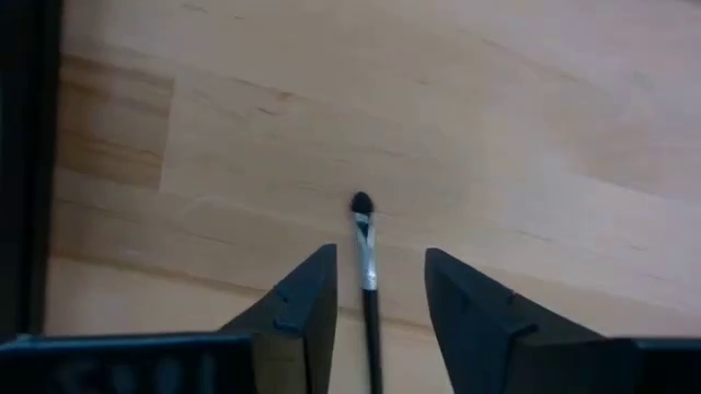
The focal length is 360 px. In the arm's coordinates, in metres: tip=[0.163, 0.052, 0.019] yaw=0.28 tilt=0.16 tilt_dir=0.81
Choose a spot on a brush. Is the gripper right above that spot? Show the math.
Brush: at (362, 204)
Where the gripper would land: (372, 235)
Error right in the image ≈ -0.004 m
Error up in the image ≈ 0.013 m
Image right, in the arm's axes = (cos(yaw), sin(yaw)) = (cos(0.28), sin(0.28)) = (0.961, 0.276)
Image up, in the arm's axes = (-sin(yaw), cos(yaw)) = (-0.276, 0.961)
Move = error right · image right + error up · image up = -0.004 · (0.961, 0.276) + 0.013 · (-0.276, 0.961) = (-0.007, 0.011) m
Goal = tip + move = (0.163, 0.052) + (-0.007, 0.011) = (0.156, 0.063) m
Length of the move = √((-0.007)² + 0.011²) = 0.013 m
Lined up (within 0.02 m)? 0.013 < 0.02, so yes
